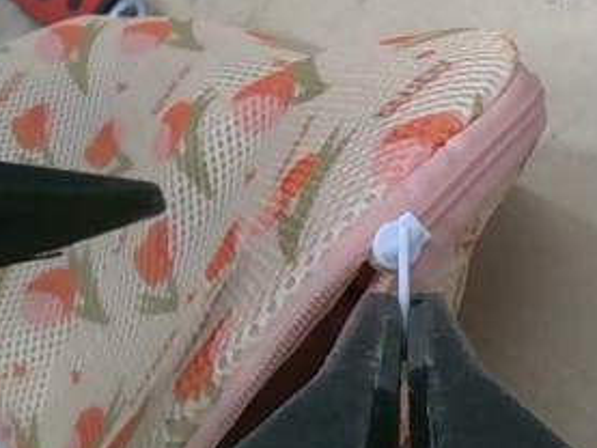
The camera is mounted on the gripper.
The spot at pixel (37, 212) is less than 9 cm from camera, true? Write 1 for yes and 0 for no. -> 0
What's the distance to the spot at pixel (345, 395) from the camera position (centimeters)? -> 9.9 cm
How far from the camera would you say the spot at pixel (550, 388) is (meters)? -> 0.247 m
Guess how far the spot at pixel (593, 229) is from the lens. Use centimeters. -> 25.5 cm
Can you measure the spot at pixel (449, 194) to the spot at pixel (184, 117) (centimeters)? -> 13.7 cm
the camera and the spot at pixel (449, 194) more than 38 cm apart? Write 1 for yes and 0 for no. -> 0
